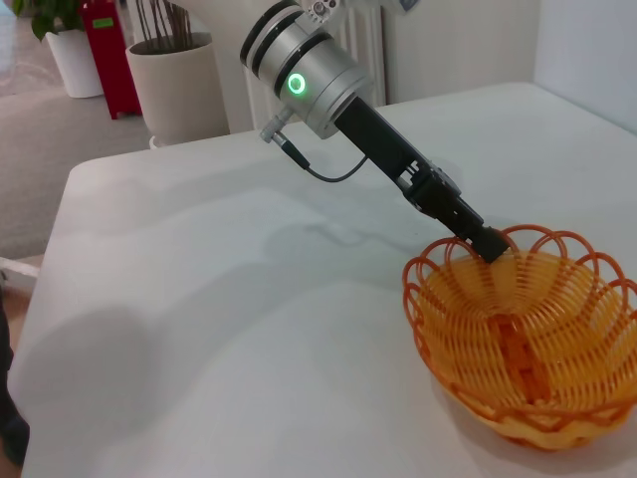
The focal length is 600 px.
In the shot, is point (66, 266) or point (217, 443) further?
point (66, 266)

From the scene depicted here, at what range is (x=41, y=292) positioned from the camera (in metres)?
0.49

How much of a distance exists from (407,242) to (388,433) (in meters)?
0.20

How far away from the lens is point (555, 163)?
0.58 metres

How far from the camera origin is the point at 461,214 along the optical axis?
1.229ft

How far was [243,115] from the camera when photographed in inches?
72.26

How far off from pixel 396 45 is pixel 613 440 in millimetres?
1469

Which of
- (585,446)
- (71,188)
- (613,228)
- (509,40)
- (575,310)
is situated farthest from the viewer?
(509,40)

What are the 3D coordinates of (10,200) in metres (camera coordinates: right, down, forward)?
(-1.075, -0.136, 2.080)

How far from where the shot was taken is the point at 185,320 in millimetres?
432

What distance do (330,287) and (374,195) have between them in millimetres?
151

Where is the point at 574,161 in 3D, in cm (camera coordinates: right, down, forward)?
(23.8, -7.5, 58.0)

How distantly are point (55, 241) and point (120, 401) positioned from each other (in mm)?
250

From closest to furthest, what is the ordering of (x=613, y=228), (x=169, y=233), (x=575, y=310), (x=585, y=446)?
1. (x=585, y=446)
2. (x=575, y=310)
3. (x=613, y=228)
4. (x=169, y=233)

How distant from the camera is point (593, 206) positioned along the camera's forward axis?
1.657 ft

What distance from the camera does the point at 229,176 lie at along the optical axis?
0.64 meters

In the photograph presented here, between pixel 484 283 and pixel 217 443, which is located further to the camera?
pixel 484 283

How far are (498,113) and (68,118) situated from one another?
254.6 centimetres

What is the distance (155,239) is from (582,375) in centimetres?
36.7

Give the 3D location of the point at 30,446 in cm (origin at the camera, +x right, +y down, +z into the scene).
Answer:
(-16.7, 11.7, 34.5)

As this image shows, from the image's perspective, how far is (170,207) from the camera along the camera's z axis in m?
0.59

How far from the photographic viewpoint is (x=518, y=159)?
0.60 m

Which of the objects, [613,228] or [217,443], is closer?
[217,443]
